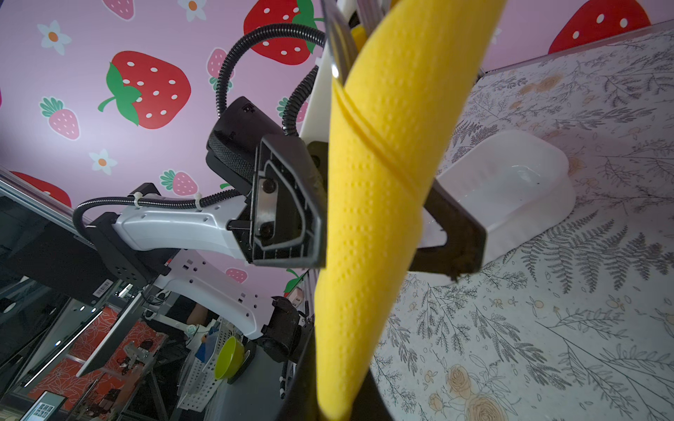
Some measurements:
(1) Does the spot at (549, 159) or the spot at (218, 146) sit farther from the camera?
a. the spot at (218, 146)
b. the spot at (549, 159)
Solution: b
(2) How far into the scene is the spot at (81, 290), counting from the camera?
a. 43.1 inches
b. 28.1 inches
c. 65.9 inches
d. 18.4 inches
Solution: b
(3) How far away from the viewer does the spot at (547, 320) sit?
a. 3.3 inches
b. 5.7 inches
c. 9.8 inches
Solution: c
